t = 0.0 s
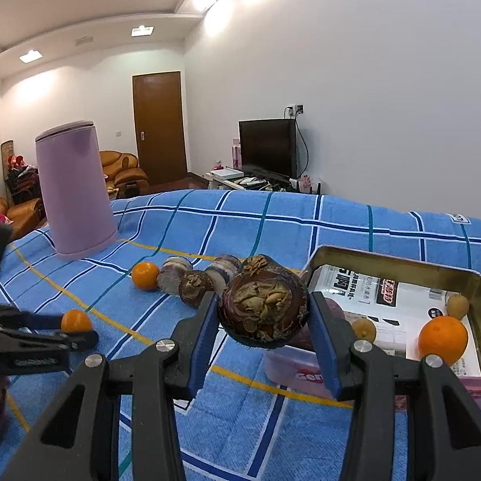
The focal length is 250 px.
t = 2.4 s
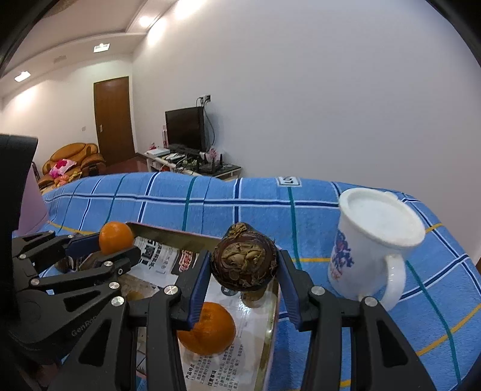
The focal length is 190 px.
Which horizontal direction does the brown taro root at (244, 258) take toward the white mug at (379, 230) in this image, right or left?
right
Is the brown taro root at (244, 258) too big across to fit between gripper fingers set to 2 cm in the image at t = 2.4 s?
Yes.
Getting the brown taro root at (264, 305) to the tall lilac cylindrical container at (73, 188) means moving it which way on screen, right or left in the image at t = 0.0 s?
left
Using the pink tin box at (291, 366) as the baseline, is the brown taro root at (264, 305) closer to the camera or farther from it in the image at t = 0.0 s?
closer
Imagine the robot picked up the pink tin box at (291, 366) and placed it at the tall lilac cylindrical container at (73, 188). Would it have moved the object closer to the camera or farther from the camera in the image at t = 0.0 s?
farther
